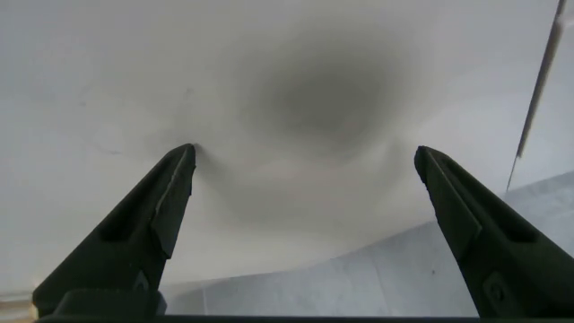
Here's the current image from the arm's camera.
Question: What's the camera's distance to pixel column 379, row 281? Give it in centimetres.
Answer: 68.7

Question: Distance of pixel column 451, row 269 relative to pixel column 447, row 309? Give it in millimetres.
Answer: 80

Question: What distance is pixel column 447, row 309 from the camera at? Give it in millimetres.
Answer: 598

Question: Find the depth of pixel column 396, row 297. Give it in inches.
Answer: 25.9

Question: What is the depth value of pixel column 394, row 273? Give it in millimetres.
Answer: 673

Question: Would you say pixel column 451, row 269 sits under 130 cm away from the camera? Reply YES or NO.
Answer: YES

